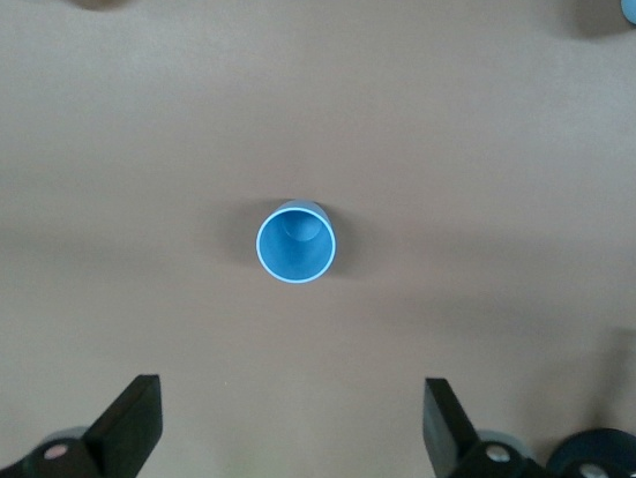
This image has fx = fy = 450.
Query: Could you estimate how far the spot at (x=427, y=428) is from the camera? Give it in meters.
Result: 0.142 m.
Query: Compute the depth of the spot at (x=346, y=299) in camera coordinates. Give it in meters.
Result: 0.571 m.
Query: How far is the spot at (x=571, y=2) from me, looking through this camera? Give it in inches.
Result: 18.4 in.
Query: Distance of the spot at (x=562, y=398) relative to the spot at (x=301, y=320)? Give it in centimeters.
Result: 36.8 cm.
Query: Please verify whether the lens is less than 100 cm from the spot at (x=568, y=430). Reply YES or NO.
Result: YES.
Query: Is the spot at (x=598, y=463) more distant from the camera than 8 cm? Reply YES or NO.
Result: YES.
